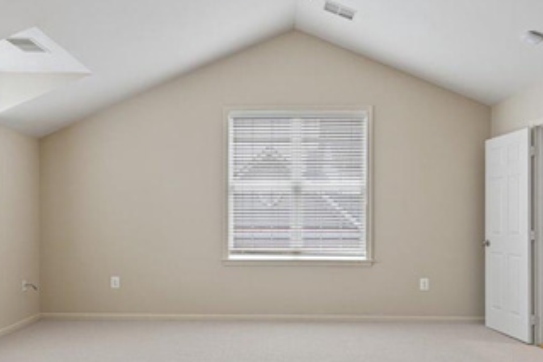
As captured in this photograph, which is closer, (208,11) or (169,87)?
(208,11)

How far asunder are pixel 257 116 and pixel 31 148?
249 centimetres

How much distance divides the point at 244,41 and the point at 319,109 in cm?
109

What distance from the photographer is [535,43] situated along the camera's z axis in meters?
4.71

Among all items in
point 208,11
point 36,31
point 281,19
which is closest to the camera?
point 36,31

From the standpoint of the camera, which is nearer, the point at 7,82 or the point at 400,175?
the point at 7,82

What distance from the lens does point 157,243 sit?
645 cm

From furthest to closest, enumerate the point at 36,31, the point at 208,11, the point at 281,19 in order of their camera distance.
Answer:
the point at 281,19
the point at 208,11
the point at 36,31

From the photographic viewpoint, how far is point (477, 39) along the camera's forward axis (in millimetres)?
5077

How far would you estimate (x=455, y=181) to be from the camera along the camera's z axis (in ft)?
21.3

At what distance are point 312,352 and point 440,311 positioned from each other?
2.10 meters

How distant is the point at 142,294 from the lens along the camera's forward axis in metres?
6.42

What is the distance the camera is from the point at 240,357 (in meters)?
4.73

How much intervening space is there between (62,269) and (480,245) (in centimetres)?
461

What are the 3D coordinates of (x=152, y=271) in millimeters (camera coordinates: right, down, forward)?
(-1321, 999, 6431)

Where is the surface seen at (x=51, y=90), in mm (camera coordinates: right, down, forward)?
(-2004, -817, 5345)

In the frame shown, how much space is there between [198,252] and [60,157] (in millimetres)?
1879

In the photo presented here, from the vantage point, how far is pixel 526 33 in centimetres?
462

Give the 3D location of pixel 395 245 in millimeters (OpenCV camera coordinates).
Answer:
(1338, 708, 6446)

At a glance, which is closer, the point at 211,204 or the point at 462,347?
the point at 462,347

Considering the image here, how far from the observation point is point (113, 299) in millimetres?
6435

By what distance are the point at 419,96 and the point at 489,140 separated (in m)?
0.87

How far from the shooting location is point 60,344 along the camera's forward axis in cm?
520
